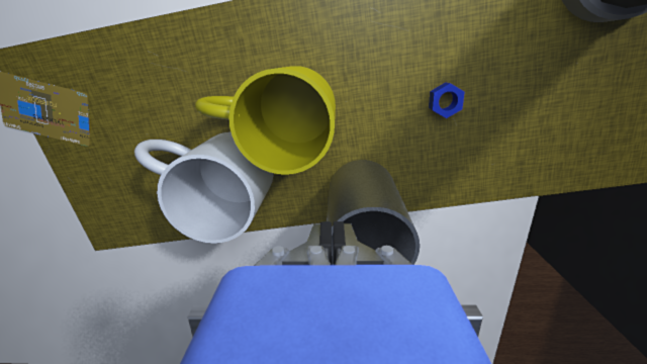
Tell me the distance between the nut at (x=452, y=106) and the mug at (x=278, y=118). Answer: 159mm
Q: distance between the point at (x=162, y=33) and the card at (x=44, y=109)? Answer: 146mm
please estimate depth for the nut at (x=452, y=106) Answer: 269mm
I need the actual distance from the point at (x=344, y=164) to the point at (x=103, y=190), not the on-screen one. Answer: 261mm
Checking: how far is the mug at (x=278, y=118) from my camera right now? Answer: 284mm
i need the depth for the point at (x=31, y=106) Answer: 294mm
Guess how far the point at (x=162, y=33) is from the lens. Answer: 265mm
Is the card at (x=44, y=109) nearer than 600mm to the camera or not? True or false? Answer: True
